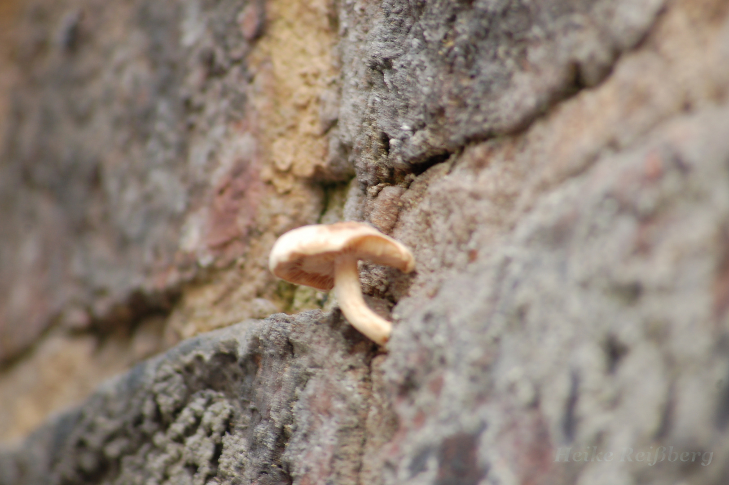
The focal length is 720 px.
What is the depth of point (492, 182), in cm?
11.4
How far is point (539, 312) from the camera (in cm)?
9.8
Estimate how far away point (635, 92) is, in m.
0.097
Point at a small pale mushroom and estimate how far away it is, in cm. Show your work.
Pixel: (340, 266)
Edge pixels: (280, 237), (391, 324)
Span in pixels = √((391 − 280)² + (324 − 237)²) = 141 px
Real span ≈ 2.3 cm
Distance from the camera = focal length × real span ÷ span in pixels = 720 × 2.3 ÷ 141 = 11.7 cm
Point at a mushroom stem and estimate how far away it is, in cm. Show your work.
Pixel: (357, 302)
Edge pixels: (335, 260), (380, 344)
Span in pixels = √((380 − 335)² + (344 − 260)²) = 95 px
Real span ≈ 1.6 cm
Distance from the camera = focal length × real span ÷ span in pixels = 720 × 1.6 ÷ 95 = 12.1 cm
